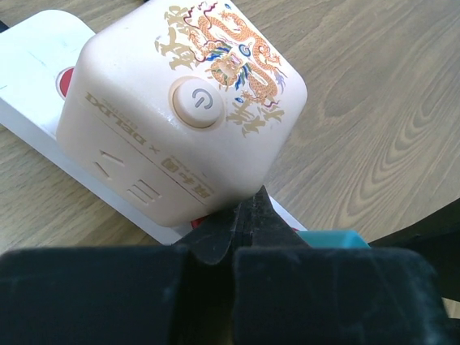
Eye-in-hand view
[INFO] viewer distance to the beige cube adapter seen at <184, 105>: 7 cm
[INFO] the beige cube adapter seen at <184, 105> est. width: 7 cm
